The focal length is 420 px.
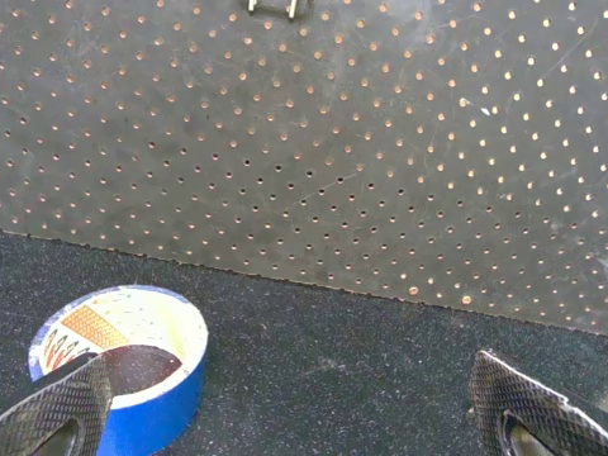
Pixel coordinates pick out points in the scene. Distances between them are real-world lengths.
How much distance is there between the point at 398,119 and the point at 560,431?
0.921 feet

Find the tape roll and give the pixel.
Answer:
(123,348)

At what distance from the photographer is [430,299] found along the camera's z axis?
1.269 feet

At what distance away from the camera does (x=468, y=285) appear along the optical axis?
1.242 ft

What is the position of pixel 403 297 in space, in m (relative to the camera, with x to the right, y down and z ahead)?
(0.092, 0.064, 0.387)

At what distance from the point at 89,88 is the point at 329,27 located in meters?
0.190

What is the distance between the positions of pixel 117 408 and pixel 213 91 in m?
0.231

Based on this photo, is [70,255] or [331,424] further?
[70,255]

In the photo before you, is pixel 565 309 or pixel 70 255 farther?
pixel 565 309

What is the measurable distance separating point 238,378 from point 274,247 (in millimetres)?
132

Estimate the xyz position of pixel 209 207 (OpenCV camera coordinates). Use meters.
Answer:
(-0.082, -0.018, 0.358)

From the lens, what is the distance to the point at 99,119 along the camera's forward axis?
1.075ft

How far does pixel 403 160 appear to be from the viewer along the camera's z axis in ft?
1.098

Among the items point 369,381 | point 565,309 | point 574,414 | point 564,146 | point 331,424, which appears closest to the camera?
point 574,414

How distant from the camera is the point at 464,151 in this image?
330 millimetres

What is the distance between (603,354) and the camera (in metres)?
0.364

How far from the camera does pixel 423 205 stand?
1.149 ft

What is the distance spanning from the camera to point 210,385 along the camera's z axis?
0.852ft
